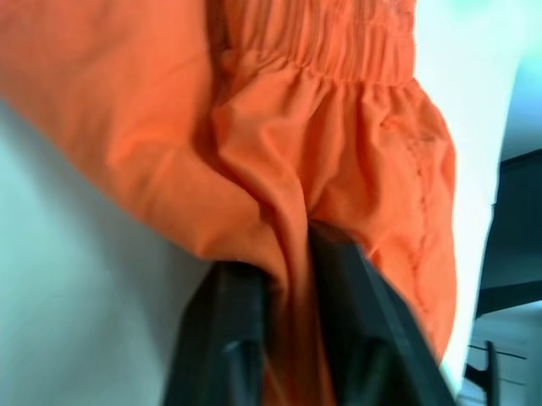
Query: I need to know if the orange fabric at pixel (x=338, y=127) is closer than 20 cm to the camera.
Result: yes
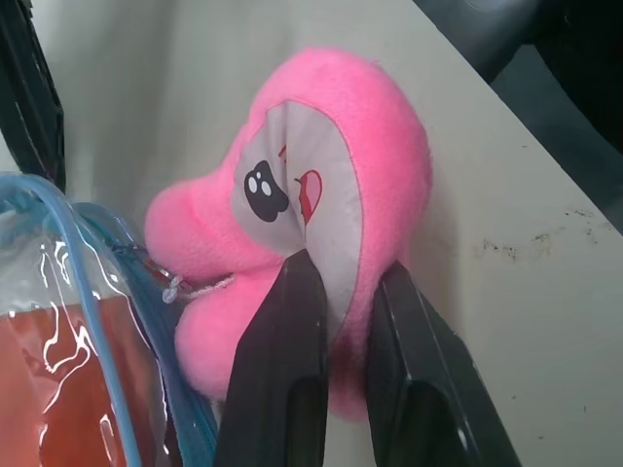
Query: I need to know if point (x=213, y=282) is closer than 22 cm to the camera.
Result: yes
